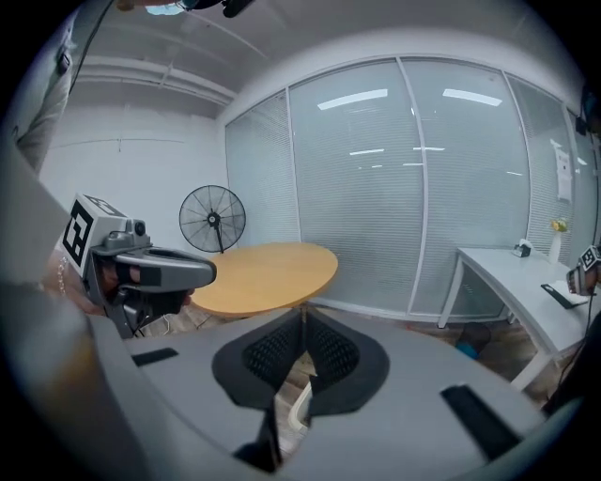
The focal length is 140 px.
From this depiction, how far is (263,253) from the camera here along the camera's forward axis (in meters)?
1.11

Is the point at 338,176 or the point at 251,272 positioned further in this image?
the point at 338,176

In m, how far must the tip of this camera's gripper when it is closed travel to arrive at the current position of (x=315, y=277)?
0.60

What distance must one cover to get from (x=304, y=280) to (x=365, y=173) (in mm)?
934

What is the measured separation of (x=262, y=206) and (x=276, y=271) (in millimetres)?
1027

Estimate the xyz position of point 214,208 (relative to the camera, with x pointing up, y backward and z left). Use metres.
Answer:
(0.384, -1.551, 1.078)

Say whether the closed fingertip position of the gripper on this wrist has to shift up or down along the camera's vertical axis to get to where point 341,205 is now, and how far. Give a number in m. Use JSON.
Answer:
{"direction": "up", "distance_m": 0.346}

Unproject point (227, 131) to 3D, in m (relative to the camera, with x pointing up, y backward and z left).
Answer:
(1.503, -1.572, 1.053)

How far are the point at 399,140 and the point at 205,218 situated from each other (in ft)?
6.82

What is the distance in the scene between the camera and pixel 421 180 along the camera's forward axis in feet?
2.72

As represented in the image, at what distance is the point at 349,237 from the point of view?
121.3 cm

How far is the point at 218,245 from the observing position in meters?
1.66

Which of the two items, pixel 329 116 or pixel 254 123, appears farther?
pixel 254 123

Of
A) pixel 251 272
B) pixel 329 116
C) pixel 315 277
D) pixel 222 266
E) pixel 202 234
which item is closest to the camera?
pixel 315 277

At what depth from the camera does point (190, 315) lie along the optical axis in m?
1.31

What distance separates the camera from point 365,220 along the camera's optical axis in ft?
3.65

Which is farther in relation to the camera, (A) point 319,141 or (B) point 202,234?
(B) point 202,234

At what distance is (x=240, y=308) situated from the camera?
0.48 m

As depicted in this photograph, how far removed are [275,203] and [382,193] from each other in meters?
1.04

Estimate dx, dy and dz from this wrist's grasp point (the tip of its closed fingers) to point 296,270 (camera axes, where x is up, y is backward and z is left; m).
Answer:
(-0.118, -0.678, 0.032)

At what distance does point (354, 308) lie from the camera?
4.423 ft

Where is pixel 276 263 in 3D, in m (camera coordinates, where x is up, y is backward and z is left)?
(-0.153, -0.894, 0.170)

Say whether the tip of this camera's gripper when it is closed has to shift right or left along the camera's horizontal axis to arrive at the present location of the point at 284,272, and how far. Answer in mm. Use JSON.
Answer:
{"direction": "left", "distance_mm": 97}

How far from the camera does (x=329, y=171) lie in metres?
1.14

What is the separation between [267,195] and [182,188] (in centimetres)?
114.0

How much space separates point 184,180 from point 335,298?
7.608 feet

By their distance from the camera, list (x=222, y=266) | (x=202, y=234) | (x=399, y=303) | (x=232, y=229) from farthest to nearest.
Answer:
(x=232, y=229) → (x=202, y=234) → (x=399, y=303) → (x=222, y=266)
